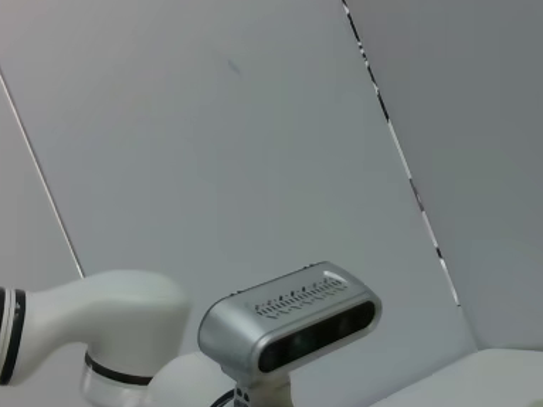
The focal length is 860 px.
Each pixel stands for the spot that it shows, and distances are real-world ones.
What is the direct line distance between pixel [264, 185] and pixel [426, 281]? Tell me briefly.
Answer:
The distance separating pixel [264, 185] and pixel [426, 281] is roughly 23.5 cm.
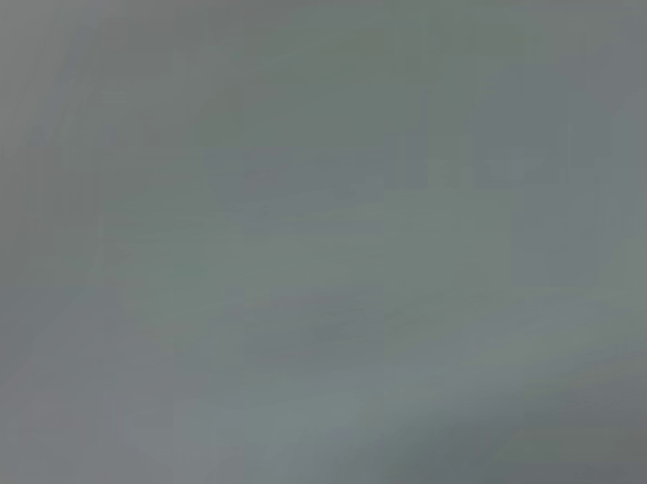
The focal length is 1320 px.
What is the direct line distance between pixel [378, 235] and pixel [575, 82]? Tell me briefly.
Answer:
The distance separating pixel [378, 235] and pixel [575, 82] is roughly 4.0 cm.
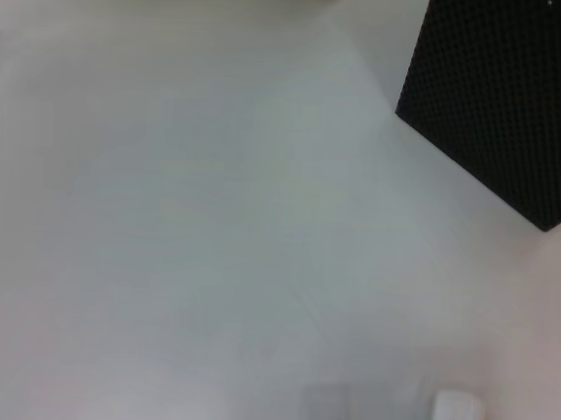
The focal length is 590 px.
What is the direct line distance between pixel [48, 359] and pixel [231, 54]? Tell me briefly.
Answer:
The distance separating pixel [48, 359] and pixel [231, 54] is roughly 13.2 cm.
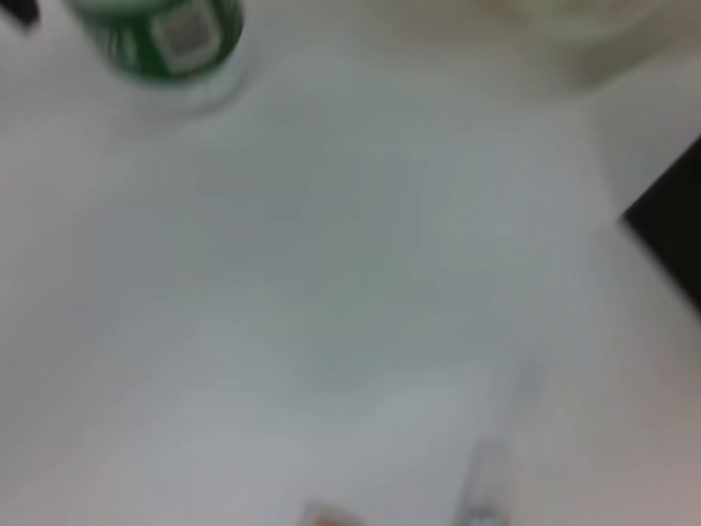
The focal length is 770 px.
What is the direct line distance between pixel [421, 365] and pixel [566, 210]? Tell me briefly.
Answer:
The distance separating pixel [421, 365] and pixel [566, 210] is roughly 8.3 cm.
